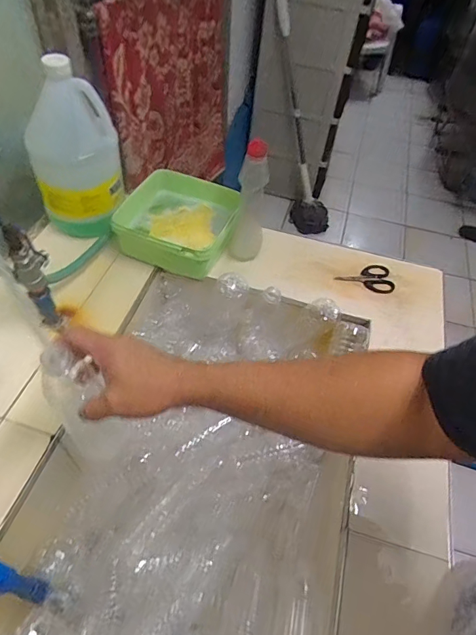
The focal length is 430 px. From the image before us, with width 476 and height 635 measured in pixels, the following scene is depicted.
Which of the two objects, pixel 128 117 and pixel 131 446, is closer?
pixel 131 446

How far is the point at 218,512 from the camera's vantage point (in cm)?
64.1

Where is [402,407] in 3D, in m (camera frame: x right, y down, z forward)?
(0.138, 0.076, 0.361)

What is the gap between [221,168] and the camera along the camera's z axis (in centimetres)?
170.7

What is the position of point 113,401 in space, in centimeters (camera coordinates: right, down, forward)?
(-11.5, 7.8, 39.6)

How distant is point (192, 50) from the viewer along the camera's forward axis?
1129mm

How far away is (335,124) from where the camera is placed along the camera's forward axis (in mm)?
1885

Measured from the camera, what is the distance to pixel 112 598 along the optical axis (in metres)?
0.53

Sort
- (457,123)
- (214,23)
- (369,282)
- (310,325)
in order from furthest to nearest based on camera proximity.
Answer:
1. (457,123)
2. (214,23)
3. (369,282)
4. (310,325)

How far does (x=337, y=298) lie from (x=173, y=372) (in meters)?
0.41

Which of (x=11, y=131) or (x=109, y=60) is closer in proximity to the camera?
(x=11, y=131)

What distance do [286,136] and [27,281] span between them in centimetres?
147.1

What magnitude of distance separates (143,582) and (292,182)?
5.836ft

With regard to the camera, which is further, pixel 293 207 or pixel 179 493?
pixel 293 207

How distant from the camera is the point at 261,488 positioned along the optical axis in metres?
0.67

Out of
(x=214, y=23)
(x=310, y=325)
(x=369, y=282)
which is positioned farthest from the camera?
(x=214, y=23)

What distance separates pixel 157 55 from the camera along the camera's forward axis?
965 mm

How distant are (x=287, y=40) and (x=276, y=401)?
1.65 metres

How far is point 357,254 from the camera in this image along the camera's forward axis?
835mm

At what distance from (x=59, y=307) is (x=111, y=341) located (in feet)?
1.01

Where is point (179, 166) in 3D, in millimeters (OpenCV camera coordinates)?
(-174, -452, 1279)

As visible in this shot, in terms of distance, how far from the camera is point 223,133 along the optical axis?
1.62 meters

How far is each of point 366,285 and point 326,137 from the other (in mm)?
1363
